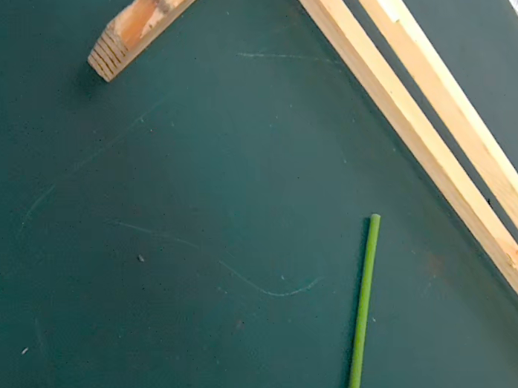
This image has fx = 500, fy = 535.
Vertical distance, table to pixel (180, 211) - 0.0 inches
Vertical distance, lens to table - 6.7 inches
